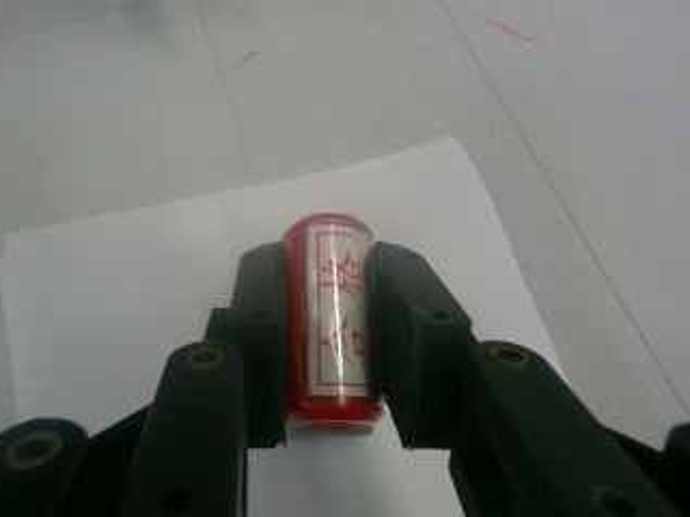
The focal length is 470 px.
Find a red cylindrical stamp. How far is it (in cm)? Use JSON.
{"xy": [335, 406], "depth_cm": 8.6}
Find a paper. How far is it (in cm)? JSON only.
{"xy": [117, 278], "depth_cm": 14.0}
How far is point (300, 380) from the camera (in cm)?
8.8
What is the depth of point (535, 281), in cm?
13.9
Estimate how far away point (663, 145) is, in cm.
15.7
